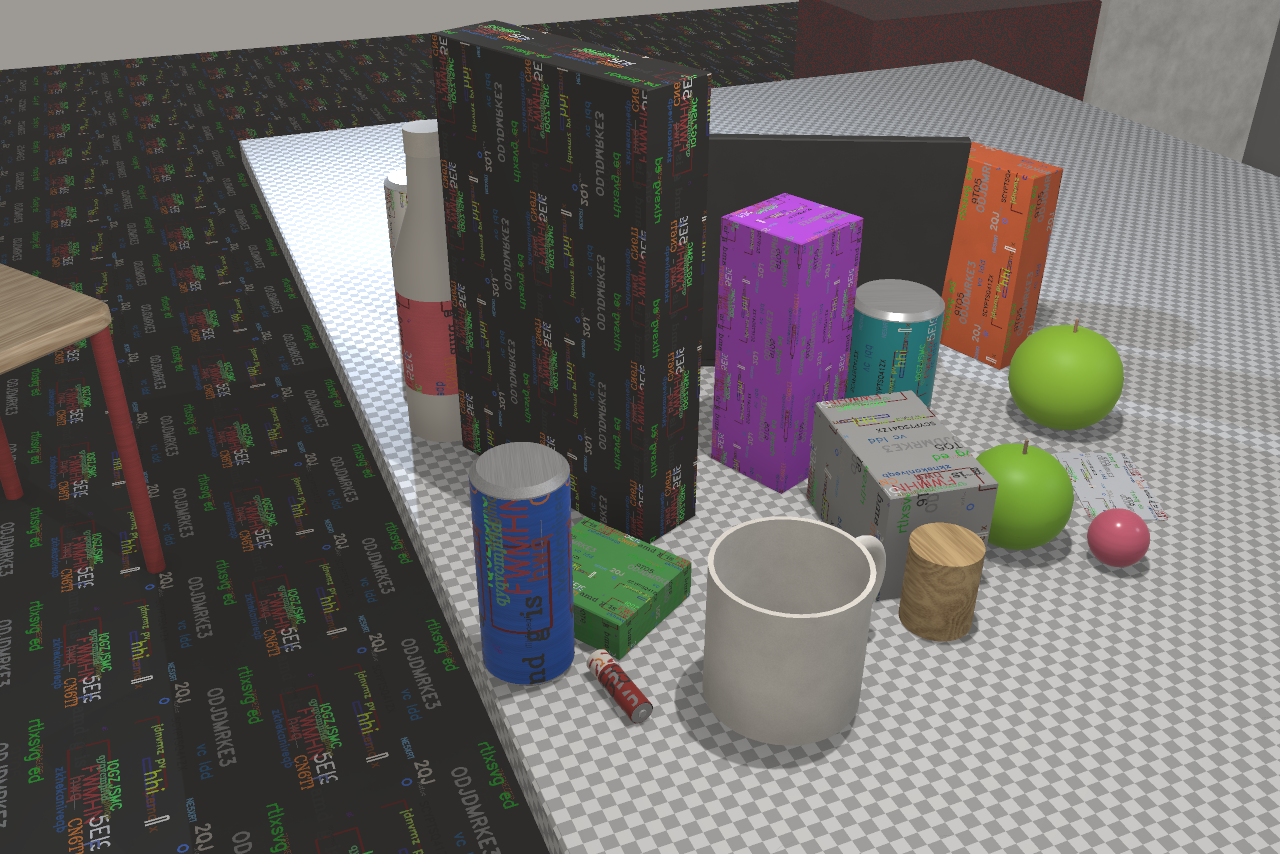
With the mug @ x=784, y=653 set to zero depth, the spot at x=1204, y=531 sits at 8.0 inches.
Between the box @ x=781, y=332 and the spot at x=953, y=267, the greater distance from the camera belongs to the spot at x=953, y=267.
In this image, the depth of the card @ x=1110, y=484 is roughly 34.3 inches.
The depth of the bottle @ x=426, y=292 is 33.6 inches.
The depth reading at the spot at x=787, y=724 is 25.3 inches.
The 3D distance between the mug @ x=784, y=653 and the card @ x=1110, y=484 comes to 14.6 inches.
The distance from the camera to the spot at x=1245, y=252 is 49.0 inches.
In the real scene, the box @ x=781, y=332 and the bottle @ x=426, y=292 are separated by 9.8 inches, point to point.
